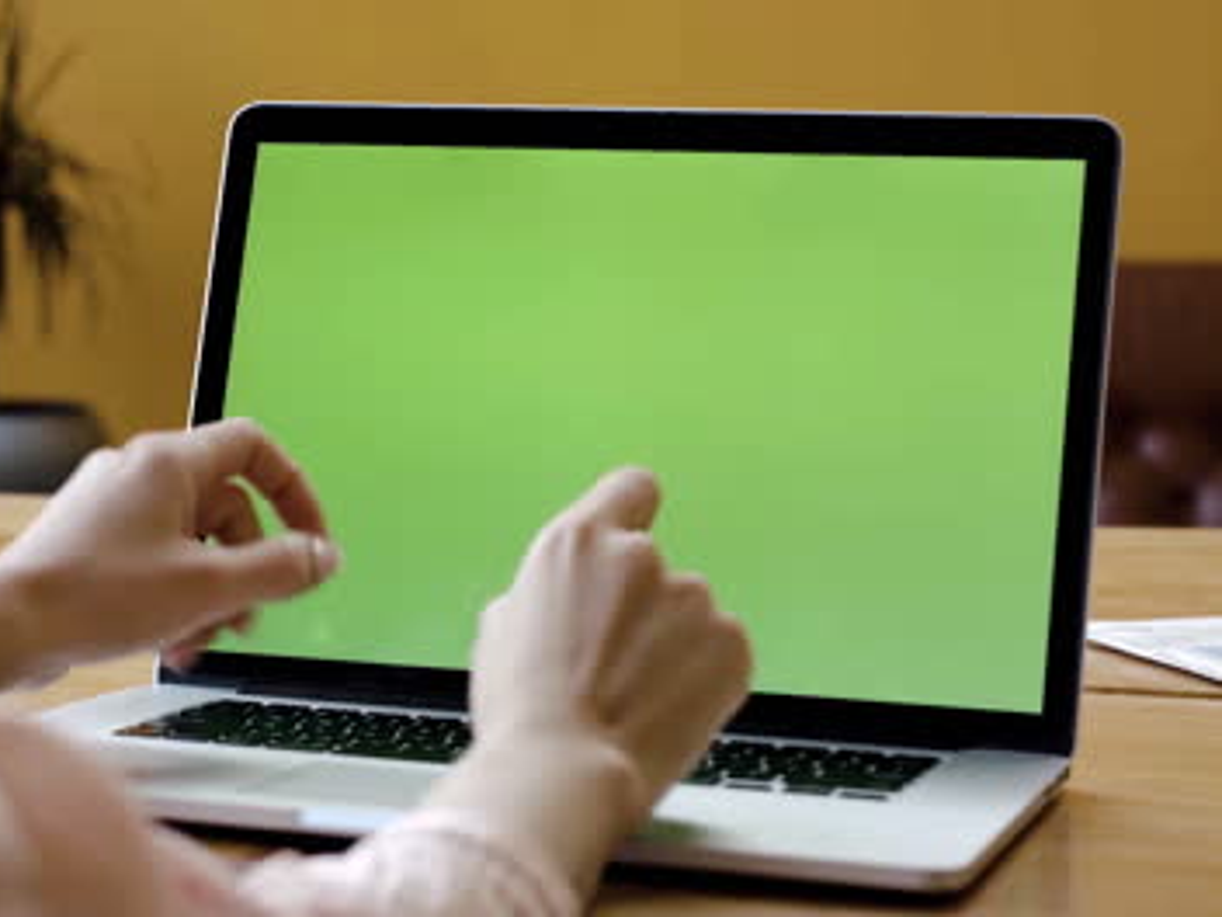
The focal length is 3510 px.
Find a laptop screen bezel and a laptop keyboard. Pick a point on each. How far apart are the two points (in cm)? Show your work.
Laptop screen bezel: pixel (716, 140), depth: about 131.8 cm
Laptop keyboard: pixel (453, 738), depth: about 122.9 cm
Offset across the image: about 23.9 cm
Depth offset = 131.8 - 122.9 = 8.9 cm
Distance = sqrt(offset across the image^2 + depth offset^2) = sqrt(23.9^2 + 8.9^2) = 25.5 cm
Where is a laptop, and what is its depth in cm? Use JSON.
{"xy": [702, 366], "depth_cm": 130.0}
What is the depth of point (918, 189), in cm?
128.1
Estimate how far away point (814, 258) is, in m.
1.294
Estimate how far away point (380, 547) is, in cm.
132.8
